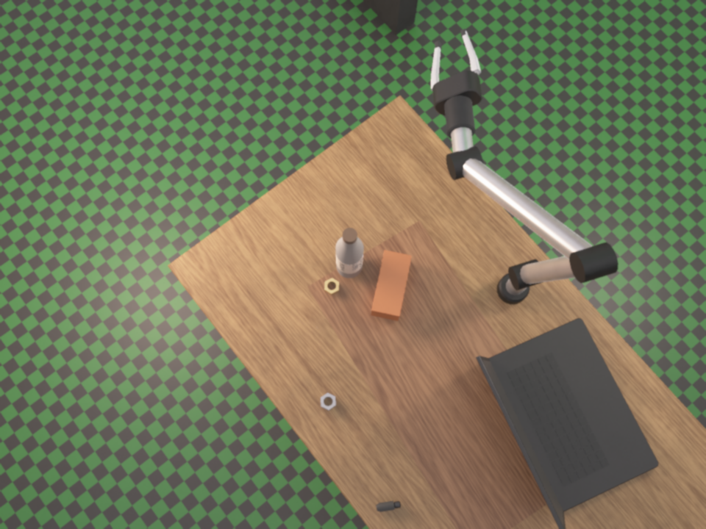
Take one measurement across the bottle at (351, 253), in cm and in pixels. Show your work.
Physical size ≈ 5.7 cm
Edge pixels: (335, 253), (362, 253)
Apparent size = 362 - 335 = 27 px
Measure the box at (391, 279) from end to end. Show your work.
Physical size ≈ 15.0 cm
Edge pixels: (384, 317), (397, 252)
Apparent size = sqrt((397 - 384)^2 + (317 - 252)^2) = 66 px
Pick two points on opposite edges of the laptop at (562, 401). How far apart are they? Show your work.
Physical size ≈ 35.1 cm
Edge pixels: (532, 339), (606, 491)
Apparent size = sqrt((606 - 532)^2 + (491 - 339)^2) = 169 px
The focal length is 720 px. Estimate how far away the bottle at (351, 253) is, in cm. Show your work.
Distance = focal length * physical size / apparent size = 720 * 5.7 / 27 = 152.0 cm
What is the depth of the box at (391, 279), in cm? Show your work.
Distance = focal length * physical size / apparent size = 720 * 15.0 / 66 = 163.6 cm
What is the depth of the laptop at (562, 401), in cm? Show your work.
Distance = focal length * physical size / apparent size = 720 * 35.1 / 169 = 149.5 cm
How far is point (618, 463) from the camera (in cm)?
152.9
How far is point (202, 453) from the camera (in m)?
2.204
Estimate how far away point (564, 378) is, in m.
1.576
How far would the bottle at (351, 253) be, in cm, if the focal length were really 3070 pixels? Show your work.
Distance = focal length * physical size / apparent size = 3070 * 5.7 / 27 = 648.1 cm
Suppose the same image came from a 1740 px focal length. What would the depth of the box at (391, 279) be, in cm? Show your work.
Distance = focal length * physical size / apparent size = 1740 * 15.0 / 66 = 395.5 cm
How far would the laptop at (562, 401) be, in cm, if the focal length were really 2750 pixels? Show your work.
Distance = focal length * physical size / apparent size = 2750 * 35.1 / 169 = 571.2 cm
